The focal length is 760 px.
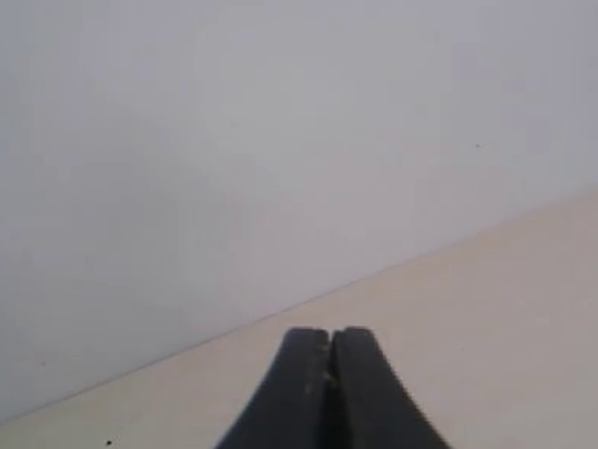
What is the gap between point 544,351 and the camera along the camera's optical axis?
491 mm

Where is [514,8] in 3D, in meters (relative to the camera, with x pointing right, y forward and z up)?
(0.171, 0.590, 0.172)

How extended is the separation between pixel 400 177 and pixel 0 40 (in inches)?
13.13

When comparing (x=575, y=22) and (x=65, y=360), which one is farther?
(x=65, y=360)

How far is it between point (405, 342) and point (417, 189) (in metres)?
0.148

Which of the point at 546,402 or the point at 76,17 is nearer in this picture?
the point at 546,402

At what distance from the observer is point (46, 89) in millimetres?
587

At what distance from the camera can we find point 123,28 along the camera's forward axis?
0.571m

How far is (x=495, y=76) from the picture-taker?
0.614m

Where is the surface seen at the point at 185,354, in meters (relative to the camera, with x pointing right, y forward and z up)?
(-0.103, 0.704, -0.117)

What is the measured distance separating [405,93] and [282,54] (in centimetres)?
10.7

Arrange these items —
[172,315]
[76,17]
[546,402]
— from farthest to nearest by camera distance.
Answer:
[172,315] → [76,17] → [546,402]

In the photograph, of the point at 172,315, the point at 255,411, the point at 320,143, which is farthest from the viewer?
the point at 172,315

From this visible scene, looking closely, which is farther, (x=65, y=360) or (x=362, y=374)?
(x=65, y=360)

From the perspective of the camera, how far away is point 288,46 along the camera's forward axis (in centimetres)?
58.8

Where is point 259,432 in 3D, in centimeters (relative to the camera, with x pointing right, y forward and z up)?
(-0.4, 8.6, -2.3)

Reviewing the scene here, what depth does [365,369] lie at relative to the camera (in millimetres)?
102

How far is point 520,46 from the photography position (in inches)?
23.81

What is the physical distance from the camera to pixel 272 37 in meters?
0.584

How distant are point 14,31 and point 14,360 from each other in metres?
0.296

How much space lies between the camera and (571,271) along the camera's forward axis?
558 mm

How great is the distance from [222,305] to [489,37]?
328 mm

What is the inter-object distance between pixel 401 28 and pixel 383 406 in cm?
53.2
